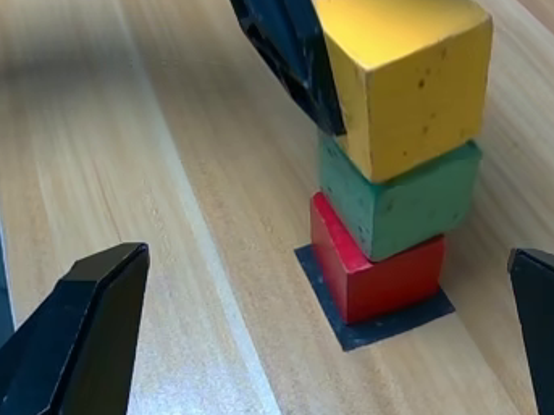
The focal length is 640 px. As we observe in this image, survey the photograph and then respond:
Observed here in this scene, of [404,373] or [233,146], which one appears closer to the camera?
[404,373]

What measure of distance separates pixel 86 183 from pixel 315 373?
0.149 m

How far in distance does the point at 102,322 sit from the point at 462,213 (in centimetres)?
16.0

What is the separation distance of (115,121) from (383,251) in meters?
0.178

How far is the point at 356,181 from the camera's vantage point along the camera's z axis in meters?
0.208

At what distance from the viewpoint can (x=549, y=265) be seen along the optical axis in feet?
0.374

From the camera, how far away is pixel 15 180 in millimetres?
314

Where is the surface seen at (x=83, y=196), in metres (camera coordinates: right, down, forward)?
(-0.093, -0.005, 0.305)

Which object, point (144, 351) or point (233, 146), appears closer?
point (144, 351)

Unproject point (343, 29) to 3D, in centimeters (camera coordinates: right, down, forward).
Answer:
(1.8, -4.9, 17.9)

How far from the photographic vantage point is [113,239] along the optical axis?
28.6 centimetres

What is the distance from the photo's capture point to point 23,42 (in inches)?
15.19

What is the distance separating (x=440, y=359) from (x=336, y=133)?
4.03 inches

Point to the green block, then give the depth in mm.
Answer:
(401, 197), 206 mm

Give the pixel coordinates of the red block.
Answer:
[377,273]

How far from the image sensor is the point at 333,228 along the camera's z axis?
23.6 centimetres

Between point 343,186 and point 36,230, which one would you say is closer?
point 343,186

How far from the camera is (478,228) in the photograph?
278mm

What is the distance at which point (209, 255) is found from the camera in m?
0.279

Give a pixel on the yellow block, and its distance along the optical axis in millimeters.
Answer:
[404, 73], 171 millimeters
